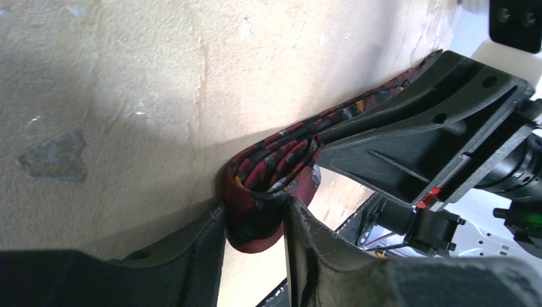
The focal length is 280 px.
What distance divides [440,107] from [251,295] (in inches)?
8.02

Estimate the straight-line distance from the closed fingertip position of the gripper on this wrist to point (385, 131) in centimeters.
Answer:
9.3

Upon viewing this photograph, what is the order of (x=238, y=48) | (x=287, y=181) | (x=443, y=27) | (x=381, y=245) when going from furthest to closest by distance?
(x=381, y=245)
(x=443, y=27)
(x=287, y=181)
(x=238, y=48)

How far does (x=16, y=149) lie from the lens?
0.233 ft

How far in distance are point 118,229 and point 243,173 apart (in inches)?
2.42

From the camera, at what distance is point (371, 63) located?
258 mm

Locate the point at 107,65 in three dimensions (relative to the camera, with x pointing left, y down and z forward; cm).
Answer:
(5.0, -2.7, 8.1)

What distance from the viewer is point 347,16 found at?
0.188 metres

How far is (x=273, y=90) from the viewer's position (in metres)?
0.151

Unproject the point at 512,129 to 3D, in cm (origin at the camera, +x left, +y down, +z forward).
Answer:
(-14.3, -1.6, 16.3)

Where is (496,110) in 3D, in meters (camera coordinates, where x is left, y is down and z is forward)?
(-0.129, -0.026, 0.158)

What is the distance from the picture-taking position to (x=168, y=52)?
0.310 feet

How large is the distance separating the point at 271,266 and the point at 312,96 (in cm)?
15.3

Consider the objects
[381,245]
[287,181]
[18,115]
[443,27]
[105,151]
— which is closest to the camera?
[18,115]

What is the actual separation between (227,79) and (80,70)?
2.24 inches

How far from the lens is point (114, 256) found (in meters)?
0.107

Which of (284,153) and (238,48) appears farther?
(284,153)

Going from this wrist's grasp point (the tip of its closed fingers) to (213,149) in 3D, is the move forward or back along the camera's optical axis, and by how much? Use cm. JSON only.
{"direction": "back", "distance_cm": 1.8}

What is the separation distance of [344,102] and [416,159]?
79mm

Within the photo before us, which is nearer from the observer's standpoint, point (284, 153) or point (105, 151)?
point (105, 151)

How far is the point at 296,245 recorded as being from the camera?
10.6cm

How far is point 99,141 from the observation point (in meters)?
0.087

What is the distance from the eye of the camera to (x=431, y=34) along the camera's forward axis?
1.401 ft

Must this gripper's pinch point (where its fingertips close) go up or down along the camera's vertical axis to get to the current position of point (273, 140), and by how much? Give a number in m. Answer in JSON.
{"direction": "up", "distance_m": 0.034}

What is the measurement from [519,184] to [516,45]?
0.331 feet

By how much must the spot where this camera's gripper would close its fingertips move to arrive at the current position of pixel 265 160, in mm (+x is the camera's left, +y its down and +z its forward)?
(-2, -23, 5)

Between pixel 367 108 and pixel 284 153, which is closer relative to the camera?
pixel 284 153
